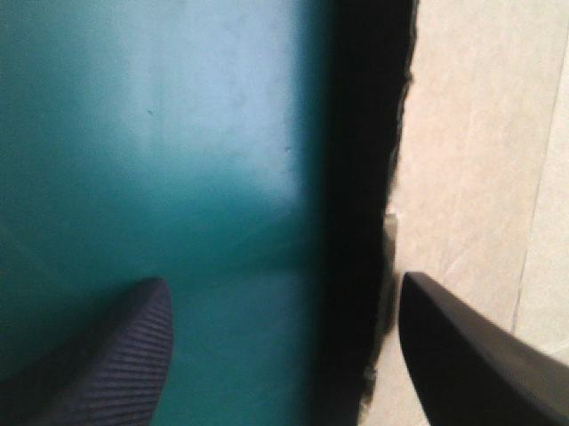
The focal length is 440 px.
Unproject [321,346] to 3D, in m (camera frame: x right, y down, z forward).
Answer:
(0.013, 0.050, 0.142)

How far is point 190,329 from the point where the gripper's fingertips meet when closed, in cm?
2.7

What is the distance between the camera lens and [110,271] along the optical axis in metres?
0.108

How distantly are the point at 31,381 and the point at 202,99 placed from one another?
0.217ft

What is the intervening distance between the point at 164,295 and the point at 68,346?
33 millimetres

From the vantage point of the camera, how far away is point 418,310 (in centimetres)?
10.5

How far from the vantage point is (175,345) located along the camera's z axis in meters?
0.119

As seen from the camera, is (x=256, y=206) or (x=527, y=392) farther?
(x=256, y=206)

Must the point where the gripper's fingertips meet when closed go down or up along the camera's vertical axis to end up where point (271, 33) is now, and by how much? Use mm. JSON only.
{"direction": "up", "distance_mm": 70}

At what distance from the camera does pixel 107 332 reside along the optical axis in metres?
0.087

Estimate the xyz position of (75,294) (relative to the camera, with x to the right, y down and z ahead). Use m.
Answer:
(-0.049, 0.025, 0.105)

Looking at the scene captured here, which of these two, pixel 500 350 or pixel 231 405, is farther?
pixel 231 405

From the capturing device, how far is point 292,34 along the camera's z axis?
0.111 metres

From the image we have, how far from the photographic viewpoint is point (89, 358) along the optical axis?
0.078 metres

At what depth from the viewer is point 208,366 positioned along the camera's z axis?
12.6 centimetres

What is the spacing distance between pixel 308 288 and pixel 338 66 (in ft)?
0.215

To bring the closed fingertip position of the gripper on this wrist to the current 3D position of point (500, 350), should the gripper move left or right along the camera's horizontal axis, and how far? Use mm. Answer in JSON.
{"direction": "right", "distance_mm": 38}

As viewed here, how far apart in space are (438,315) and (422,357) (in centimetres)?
1.5

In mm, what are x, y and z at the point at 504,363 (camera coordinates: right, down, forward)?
(38, 29, 75)

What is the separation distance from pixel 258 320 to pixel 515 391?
0.076 m

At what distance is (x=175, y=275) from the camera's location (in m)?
0.114

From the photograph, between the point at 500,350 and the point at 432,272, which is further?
the point at 432,272

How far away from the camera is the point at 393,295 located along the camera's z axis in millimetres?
125

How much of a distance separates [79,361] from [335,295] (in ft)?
0.261

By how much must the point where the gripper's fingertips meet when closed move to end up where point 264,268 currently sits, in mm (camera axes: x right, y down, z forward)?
(-6, -9, 5)
